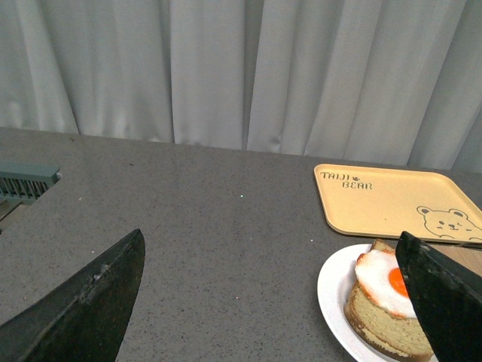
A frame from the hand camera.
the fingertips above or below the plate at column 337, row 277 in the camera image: Above.
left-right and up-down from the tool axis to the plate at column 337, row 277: 11.9 centimetres to the right, then 24.0 centimetres down.
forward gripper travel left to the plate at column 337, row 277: 20.7 centimetres.
